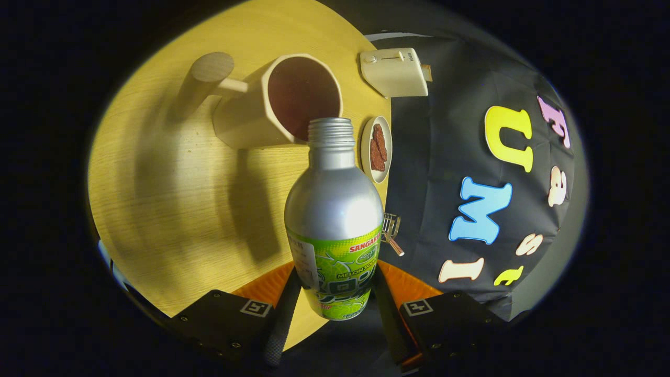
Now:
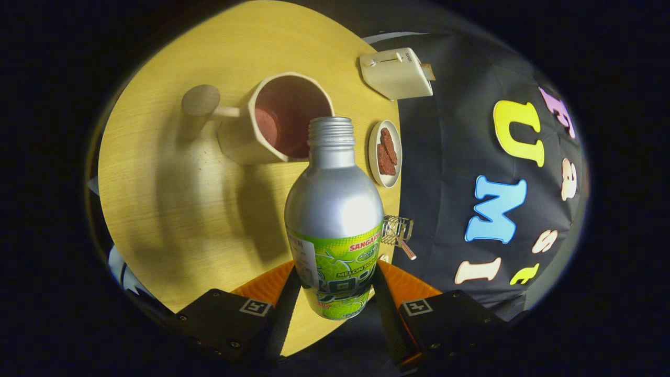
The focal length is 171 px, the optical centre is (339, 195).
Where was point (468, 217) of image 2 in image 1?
[453, 217]
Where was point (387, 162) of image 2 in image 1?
[377, 158]
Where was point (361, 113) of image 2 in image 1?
[357, 107]
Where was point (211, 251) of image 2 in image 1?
[198, 244]
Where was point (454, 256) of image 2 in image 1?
[437, 255]
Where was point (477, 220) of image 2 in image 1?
[461, 220]
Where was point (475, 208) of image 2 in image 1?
[460, 208]
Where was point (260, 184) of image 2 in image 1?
[253, 171]
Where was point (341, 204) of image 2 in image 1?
moved
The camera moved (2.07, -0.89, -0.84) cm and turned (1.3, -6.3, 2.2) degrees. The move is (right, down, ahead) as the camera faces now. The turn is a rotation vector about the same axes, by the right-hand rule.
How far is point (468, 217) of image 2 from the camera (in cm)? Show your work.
Same point in image 1: (453, 217)
Lens distortion: too large to triangulate
Depth by eye ≈ 58.0 cm
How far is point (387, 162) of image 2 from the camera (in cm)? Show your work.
Same point in image 1: (377, 158)
Lens distortion: too large to triangulate
Depth by eye ≈ 46.8 cm
